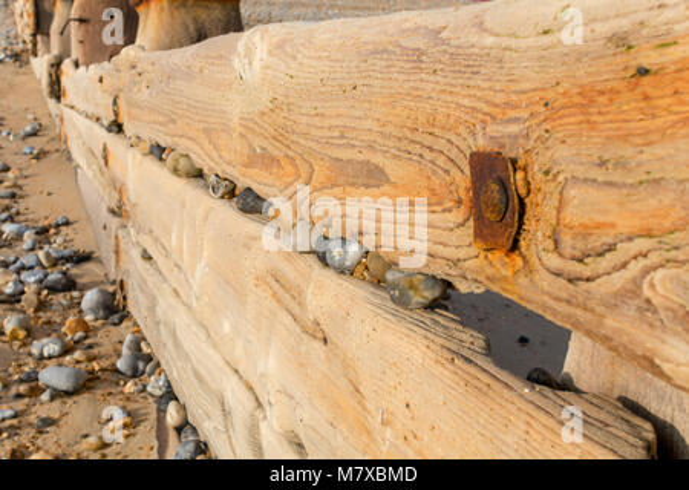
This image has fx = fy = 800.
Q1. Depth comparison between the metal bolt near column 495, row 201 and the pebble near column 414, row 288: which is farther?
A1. the pebble

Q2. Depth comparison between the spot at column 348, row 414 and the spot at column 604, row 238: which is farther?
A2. the spot at column 348, row 414

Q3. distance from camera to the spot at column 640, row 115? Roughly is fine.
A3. 0.54 meters

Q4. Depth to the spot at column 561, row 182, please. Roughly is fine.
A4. 0.58 meters

